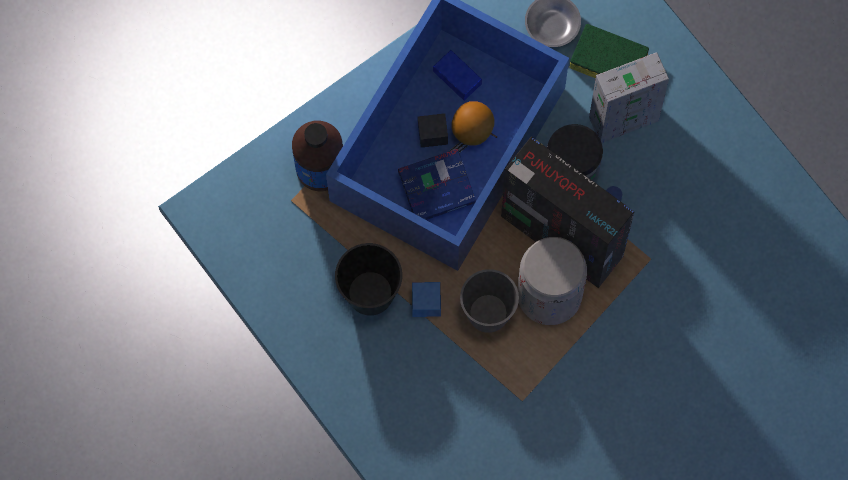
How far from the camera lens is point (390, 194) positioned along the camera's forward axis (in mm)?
3526

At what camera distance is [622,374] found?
3460 millimetres

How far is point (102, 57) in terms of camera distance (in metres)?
4.505

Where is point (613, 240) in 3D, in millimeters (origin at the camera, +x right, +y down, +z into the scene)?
(241, 1, 3304)

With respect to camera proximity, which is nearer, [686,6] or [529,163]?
[529,163]

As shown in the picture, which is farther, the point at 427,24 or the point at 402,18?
the point at 402,18

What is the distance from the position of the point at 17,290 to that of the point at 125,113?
1.180ft

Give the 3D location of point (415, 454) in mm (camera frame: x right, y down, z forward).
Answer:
(-11, 283, 3431)

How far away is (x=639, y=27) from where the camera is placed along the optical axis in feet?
11.803

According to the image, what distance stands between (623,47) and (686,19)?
3.229 ft

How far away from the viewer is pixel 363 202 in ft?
11.283

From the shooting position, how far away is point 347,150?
11.224 feet

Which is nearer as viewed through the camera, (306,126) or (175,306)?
(306,126)

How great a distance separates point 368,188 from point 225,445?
92.0 centimetres

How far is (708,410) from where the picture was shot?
3446 millimetres

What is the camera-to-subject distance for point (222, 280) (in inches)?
137.77

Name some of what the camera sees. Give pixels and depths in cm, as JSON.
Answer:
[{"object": "cube", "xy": [426, 299], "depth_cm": 344.9}, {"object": "cup", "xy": [368, 277], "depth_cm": 349.3}]

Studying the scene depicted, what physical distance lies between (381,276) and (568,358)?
0.899 ft
